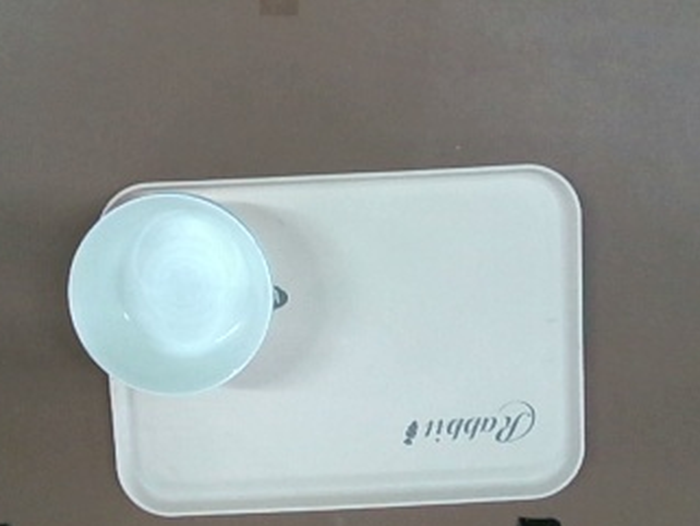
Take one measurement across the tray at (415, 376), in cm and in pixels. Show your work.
Physical size ≈ 22.1 cm
Edges: (339, 174), (355, 508)
Size in the image = sqrt((355 - 339)^2 + (508 - 174)^2) = 334 px
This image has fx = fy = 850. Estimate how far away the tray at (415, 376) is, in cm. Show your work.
Distance from the camera = focal length * physical size / size in the image = 850 * 22.1 / 334 = 56.2 cm
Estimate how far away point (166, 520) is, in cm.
56.5
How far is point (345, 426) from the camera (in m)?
0.56
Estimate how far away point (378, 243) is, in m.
0.54
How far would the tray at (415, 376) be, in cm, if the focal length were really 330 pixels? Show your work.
Distance from the camera = focal length * physical size / size in the image = 330 * 22.1 / 334 = 21.8 cm
